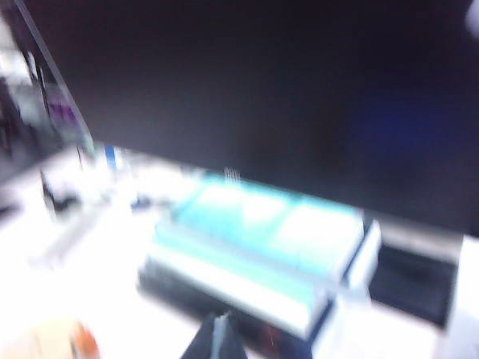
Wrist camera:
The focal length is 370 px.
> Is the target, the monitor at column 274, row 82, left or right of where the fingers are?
right
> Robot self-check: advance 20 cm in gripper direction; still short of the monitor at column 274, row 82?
yes
